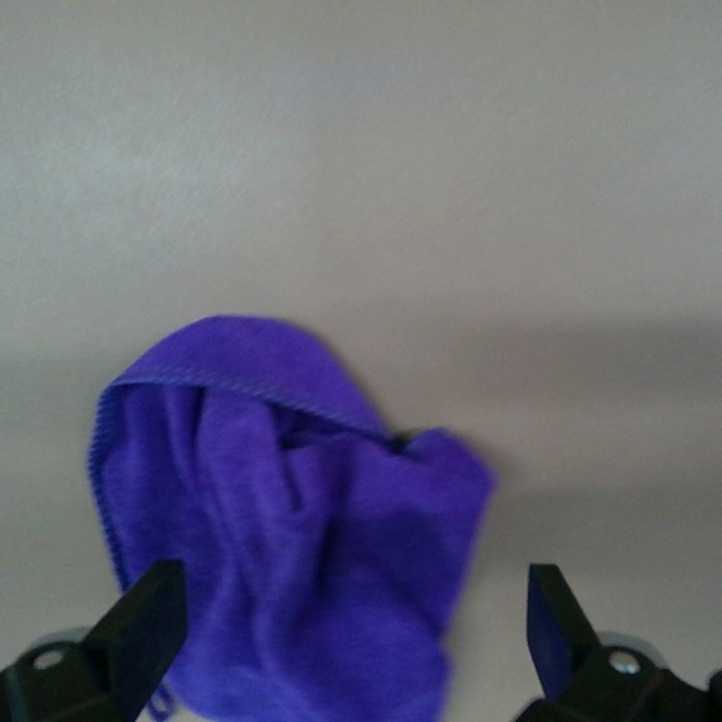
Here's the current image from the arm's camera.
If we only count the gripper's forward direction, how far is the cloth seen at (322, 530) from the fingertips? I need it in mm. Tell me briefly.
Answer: Something like 42 millimeters.
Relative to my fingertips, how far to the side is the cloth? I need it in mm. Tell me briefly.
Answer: Just about 16 millimeters left.
